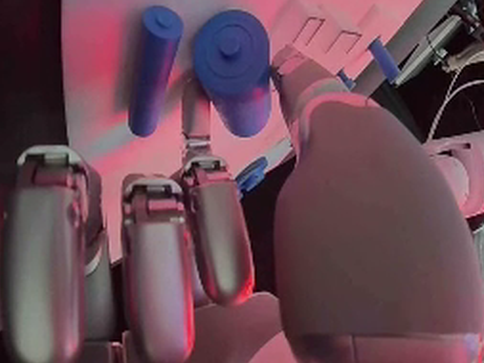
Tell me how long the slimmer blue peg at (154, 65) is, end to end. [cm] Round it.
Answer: 5 cm
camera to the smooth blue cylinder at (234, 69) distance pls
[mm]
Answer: 111 mm
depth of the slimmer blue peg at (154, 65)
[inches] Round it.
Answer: 3 in
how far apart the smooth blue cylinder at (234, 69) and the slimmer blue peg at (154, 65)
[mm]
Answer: 38 mm
